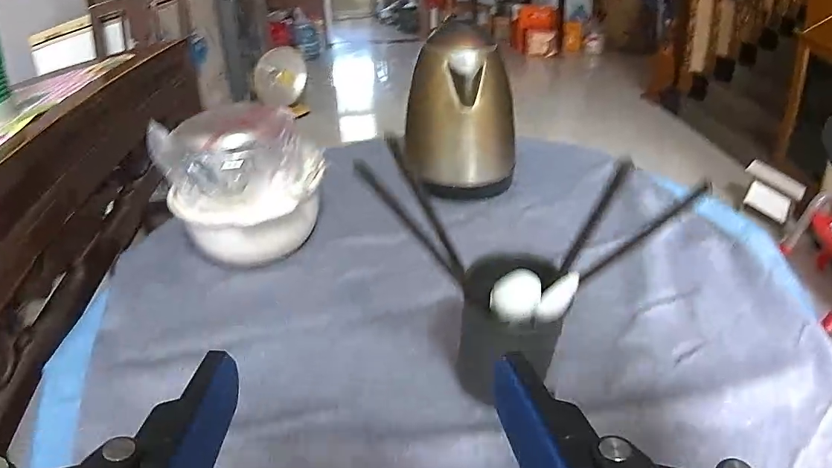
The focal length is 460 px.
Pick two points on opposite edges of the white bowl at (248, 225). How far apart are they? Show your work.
Actual size: about 18.1 cm
Edge pixels: (167, 203), (325, 164)
Size in the image = sqrt((325 - 167)^2 + (203 - 164)^2) = 163 px
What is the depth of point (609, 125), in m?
2.288
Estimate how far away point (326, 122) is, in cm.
251.9
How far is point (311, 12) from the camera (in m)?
4.039
